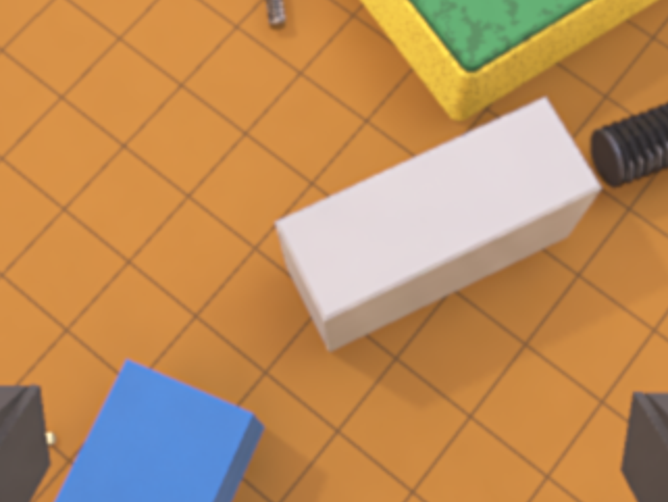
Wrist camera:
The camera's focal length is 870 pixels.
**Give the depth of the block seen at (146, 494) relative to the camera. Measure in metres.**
0.225 m

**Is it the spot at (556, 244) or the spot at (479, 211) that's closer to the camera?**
the spot at (479, 211)

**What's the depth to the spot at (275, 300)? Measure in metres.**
0.272 m

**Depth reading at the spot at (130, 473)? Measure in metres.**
0.226 m

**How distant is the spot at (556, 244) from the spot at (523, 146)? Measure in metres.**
0.048 m

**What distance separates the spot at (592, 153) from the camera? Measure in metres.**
0.274 m

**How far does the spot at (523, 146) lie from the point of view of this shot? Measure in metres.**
0.240 m

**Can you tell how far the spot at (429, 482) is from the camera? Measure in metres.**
0.253 m

